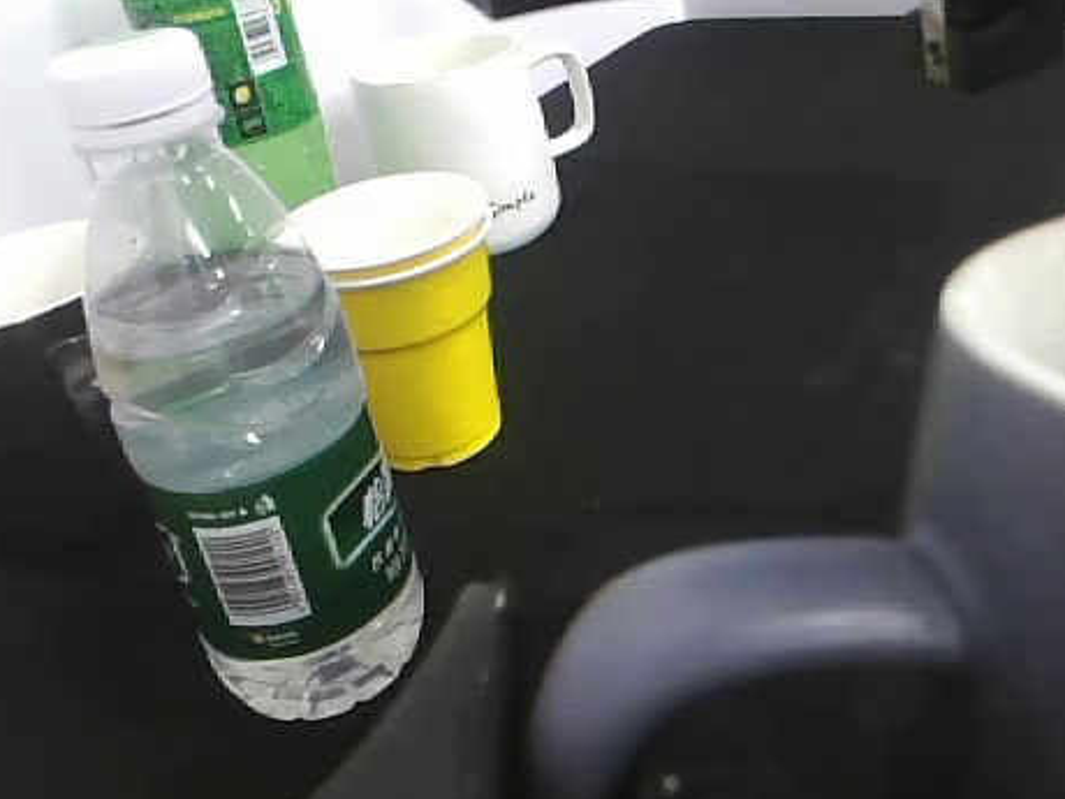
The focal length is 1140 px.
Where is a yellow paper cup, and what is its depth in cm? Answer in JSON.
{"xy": [394, 239], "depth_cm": 38.3}
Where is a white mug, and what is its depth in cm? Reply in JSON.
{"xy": [445, 103], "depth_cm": 51.8}
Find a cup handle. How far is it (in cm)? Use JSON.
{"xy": [584, 112], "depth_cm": 58.5}
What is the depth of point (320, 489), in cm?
26.8
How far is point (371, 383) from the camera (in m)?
0.370
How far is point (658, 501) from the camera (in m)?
0.351
